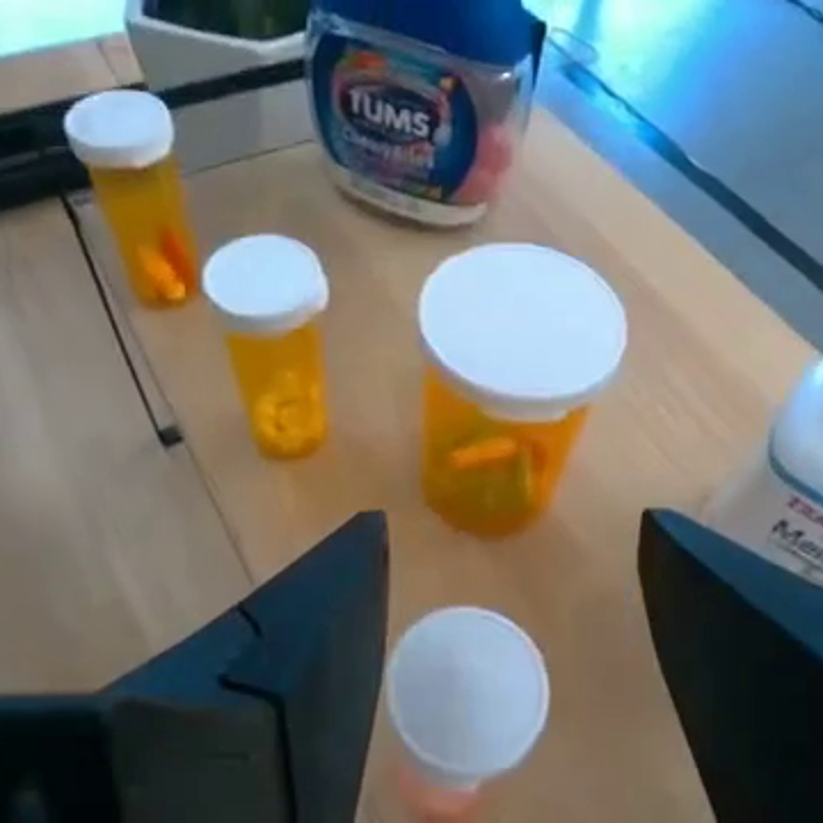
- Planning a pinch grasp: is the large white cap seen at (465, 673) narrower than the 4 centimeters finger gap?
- Yes.
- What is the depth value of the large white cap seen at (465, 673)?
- 11.8 centimeters.
